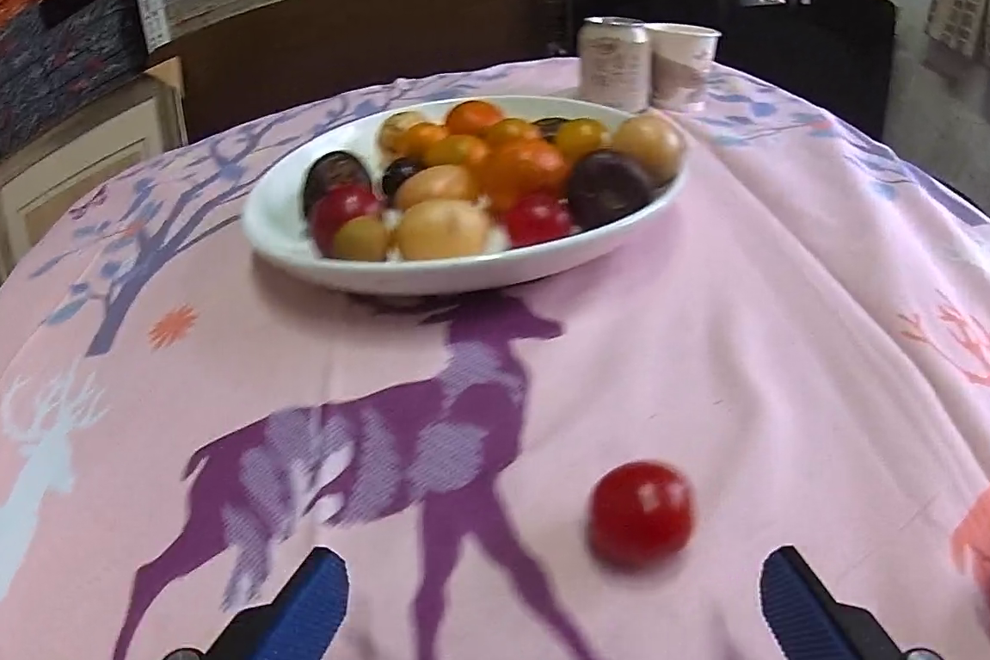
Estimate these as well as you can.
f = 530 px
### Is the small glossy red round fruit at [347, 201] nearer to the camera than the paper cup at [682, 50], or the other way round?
the small glossy red round fruit

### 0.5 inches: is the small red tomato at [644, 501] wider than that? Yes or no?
yes

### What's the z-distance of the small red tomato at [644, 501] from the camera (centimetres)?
14.0 centimetres

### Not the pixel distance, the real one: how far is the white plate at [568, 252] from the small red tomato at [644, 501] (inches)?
4.5 inches

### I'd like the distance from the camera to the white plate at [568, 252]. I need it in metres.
0.209 metres

